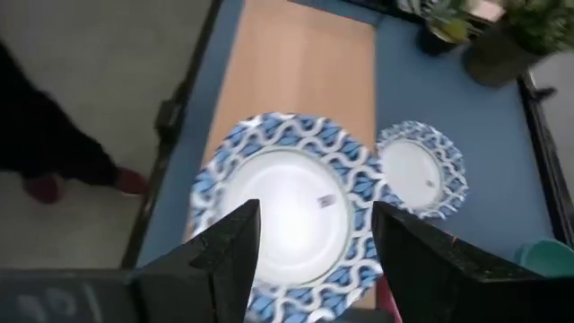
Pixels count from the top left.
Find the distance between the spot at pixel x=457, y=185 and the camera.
518mm
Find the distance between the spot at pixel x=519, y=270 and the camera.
58mm
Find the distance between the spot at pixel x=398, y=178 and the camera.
526mm
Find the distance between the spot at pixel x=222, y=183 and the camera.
264mm
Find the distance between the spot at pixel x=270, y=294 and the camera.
235mm
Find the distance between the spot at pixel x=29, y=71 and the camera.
1310mm
